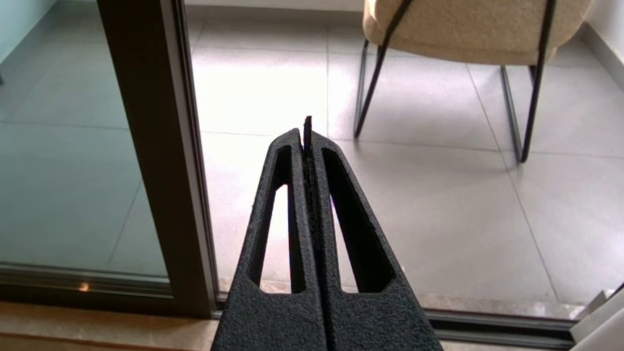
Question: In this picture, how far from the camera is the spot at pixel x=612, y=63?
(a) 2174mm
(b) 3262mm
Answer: (a) 2174mm

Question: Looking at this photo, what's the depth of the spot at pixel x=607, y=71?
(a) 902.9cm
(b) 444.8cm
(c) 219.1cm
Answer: (c) 219.1cm

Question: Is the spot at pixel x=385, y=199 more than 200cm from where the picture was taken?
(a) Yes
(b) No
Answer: (b) No

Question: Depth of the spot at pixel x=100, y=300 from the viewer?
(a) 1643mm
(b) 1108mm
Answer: (b) 1108mm

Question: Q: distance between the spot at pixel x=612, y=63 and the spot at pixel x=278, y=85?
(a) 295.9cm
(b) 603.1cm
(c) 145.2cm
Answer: (c) 145.2cm

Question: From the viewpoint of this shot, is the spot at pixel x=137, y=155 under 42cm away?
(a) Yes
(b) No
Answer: (b) No

